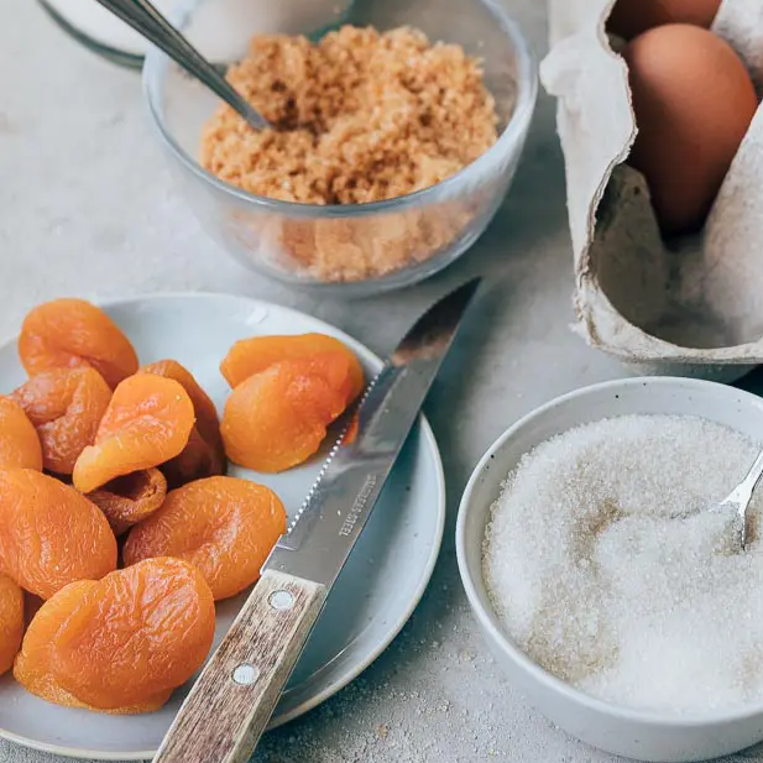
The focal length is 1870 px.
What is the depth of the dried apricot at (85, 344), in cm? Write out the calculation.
Endpoints: (18, 350), (134, 350)
True size ≈ 2.8 cm
Size in pixels = 134 - 18 = 116 px
Distance from the camera = focal length · true size / size in pixels = 1870 · 2.8 / 116 = 45.1 cm
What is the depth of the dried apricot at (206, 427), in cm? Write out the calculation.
Endpoints: (169, 359), (196, 480)
True size ≈ 2.9 cm
Size in pixels = √((196 - 169)² + (480 - 359)²) = 124 px
Distance from the camera = focal length · true size / size in pixels = 1870 · 2.9 / 124 = 43.7 cm
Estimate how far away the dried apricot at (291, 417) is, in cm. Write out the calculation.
Endpoints: (223, 410), (345, 410)
True size ≈ 2.8 cm
Size in pixels = 345 - 223 = 122 px
Distance from the camera = focal length · true size / size in pixels = 1870 · 2.8 / 122 = 42.9 cm
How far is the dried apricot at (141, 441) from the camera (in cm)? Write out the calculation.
Endpoints: (152, 373), (86, 495)
True size ≈ 3.1 cm
Size in pixels = √((152 - 86)² + (495 - 373)²) = 139 px
Distance from the camera = focal length · true size / size in pixels = 1870 · 3.1 / 139 = 41.7 cm
